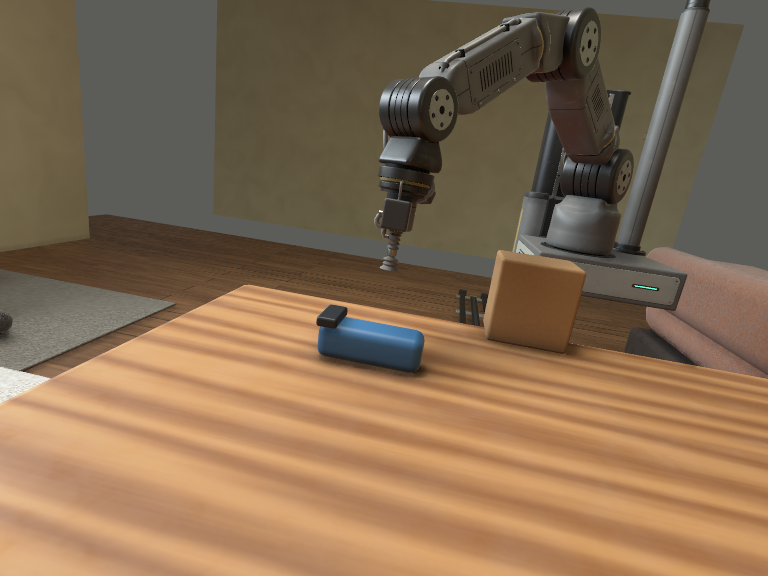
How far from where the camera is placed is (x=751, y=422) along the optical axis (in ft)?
1.636

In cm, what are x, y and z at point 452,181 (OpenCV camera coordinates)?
(95.4, -148.3, 580.7)

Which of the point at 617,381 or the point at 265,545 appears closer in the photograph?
the point at 265,545

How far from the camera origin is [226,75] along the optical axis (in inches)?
236.02

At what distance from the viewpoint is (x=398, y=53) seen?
5.528 m

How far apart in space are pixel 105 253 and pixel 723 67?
275.21 inches

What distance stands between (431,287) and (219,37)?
191.85 inches

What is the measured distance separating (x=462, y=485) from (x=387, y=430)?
8.6cm

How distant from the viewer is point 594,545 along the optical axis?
0.956 ft

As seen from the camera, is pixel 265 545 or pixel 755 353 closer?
pixel 265 545

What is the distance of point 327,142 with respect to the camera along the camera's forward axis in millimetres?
5977

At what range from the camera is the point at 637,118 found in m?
5.231

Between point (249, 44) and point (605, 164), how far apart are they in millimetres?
6339

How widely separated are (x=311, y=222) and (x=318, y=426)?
20.090ft

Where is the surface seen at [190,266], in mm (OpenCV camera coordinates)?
(-1674, -186, 3608)

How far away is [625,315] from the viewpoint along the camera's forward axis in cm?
392.1

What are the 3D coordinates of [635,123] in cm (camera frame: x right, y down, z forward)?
(316.5, -207.0, 524.8)

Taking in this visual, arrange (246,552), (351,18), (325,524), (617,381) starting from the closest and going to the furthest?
(246,552) < (325,524) < (617,381) < (351,18)

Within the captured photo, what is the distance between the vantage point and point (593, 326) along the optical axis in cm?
345.2

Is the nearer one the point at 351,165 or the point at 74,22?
the point at 74,22

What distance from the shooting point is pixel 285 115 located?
5987 millimetres

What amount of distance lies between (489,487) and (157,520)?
0.239 meters

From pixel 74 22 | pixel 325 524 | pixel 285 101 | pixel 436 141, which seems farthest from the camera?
pixel 285 101
